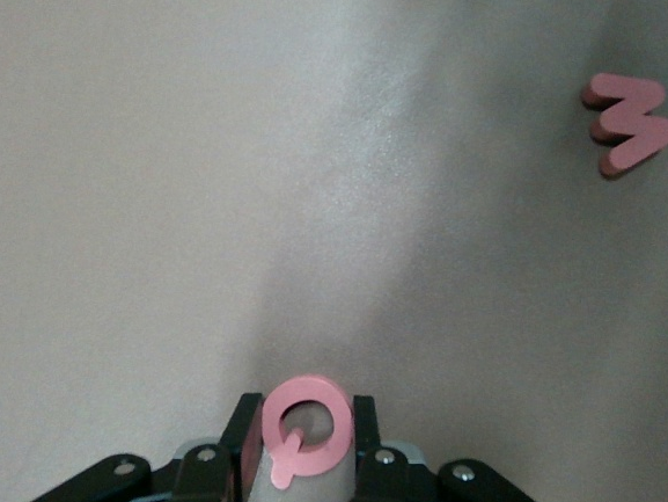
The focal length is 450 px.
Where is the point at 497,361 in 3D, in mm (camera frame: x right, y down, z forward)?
(58, 39, 158)

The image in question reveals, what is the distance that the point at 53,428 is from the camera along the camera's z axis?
165 millimetres

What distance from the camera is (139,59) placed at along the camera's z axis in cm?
18.6

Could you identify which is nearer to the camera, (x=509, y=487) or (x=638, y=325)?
(x=509, y=487)

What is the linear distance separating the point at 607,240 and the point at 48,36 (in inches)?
9.39

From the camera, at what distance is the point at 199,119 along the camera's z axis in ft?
0.590

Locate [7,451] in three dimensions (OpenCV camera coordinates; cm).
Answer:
(-12.3, 7.5, 16.5)

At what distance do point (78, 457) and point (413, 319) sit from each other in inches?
5.28

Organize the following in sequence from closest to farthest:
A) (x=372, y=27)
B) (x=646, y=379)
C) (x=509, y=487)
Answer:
(x=509, y=487)
(x=646, y=379)
(x=372, y=27)

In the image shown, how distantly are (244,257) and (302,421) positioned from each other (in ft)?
0.208

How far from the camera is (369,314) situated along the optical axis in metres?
0.164

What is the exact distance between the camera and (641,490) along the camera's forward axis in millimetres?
149

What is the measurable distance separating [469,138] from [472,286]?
2.23 inches

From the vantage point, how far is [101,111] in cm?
18.3

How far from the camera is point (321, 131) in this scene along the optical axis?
176 mm

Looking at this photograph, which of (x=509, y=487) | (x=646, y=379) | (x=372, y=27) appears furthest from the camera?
(x=372, y=27)

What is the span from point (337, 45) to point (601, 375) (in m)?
0.158

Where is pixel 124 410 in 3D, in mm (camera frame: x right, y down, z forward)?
(-78, 59, 164)

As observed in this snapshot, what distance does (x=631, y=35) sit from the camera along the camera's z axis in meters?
0.174

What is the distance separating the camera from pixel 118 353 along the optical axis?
168 millimetres

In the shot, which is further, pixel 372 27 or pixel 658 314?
pixel 372 27

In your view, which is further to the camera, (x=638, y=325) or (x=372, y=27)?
(x=372, y=27)

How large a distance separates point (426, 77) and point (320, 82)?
42 millimetres
